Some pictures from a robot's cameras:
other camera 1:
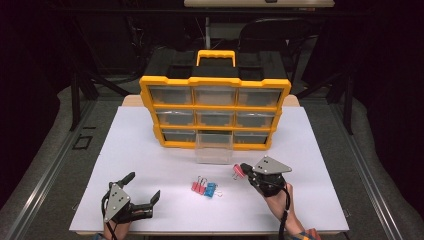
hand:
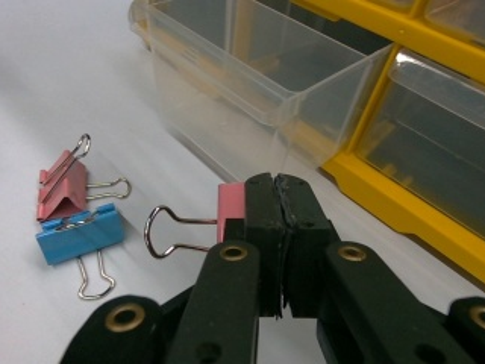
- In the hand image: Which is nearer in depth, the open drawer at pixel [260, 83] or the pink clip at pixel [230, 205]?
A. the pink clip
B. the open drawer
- A
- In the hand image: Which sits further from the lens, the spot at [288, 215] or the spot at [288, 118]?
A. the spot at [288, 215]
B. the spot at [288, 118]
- B
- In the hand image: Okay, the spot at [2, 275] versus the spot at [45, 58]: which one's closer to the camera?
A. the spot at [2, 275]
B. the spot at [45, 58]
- A
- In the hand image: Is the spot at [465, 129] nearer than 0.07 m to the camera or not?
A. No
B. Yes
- A
